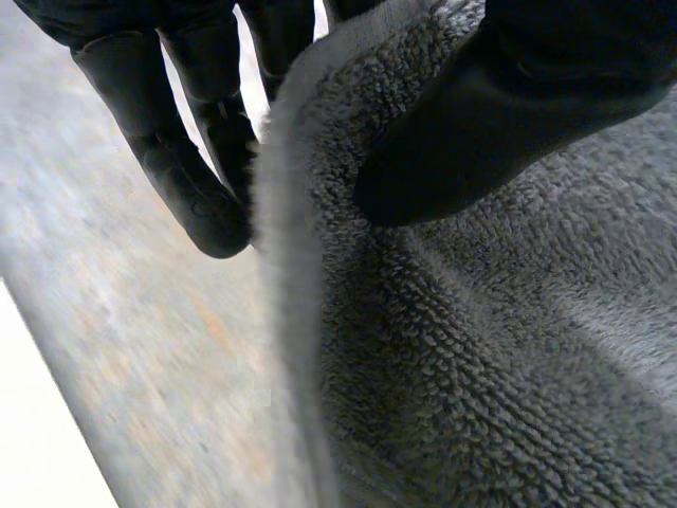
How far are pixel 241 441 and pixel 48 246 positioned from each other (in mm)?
416

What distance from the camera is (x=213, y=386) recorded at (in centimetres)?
55.8

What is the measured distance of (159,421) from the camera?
0.551m

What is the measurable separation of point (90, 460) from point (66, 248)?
0.306 m

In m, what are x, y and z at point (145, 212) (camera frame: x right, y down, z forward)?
(-0.295, -0.069, 0.628)

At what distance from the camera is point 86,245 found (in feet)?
2.039

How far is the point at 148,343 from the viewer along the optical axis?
57.8 cm

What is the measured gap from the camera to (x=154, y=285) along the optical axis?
59.8 centimetres

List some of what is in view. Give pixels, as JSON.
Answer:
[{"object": "grey terry-cloth towel", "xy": [475, 349]}]

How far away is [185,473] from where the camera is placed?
534 millimetres

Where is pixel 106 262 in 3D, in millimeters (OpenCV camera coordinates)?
(-346, 8, 612)

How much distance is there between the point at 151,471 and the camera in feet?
1.760

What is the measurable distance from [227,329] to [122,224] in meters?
0.235

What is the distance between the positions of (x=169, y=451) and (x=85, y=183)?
424mm

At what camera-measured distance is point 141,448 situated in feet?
1.786
